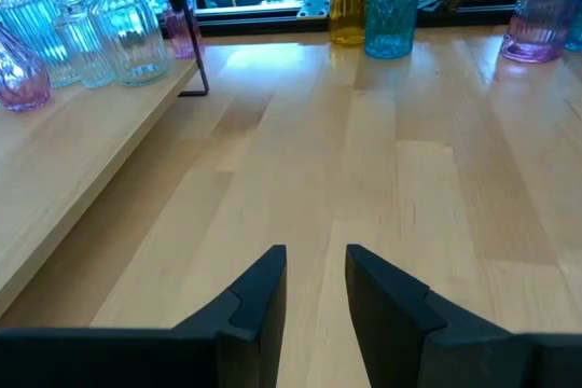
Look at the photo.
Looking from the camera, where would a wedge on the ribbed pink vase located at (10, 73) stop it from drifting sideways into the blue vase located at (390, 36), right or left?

right

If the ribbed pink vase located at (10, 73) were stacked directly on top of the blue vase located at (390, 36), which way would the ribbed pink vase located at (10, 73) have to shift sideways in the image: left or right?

right

